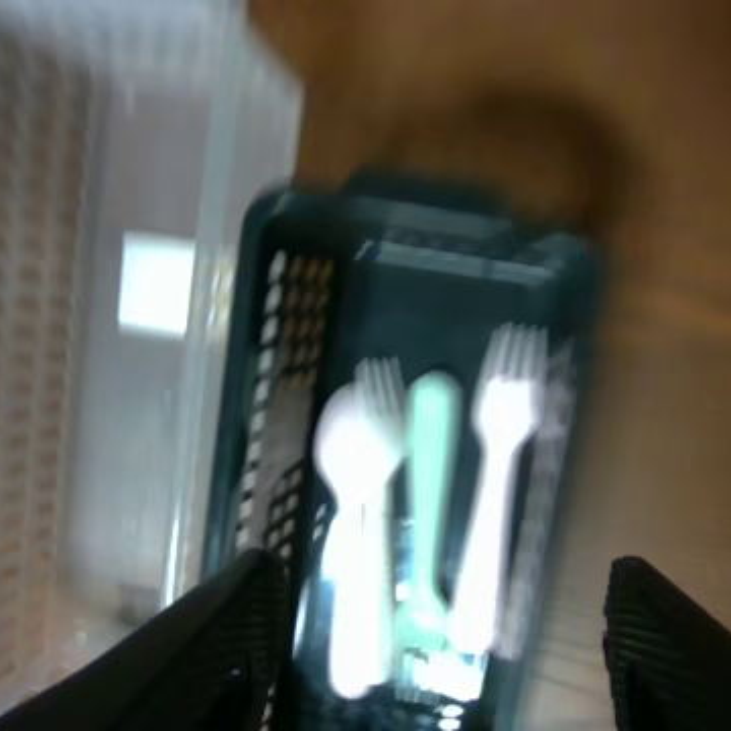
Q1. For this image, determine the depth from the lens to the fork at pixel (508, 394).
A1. roughly 297 millimeters

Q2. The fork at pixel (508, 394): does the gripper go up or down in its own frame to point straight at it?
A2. down

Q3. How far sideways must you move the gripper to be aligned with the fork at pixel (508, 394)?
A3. right 29 millimeters

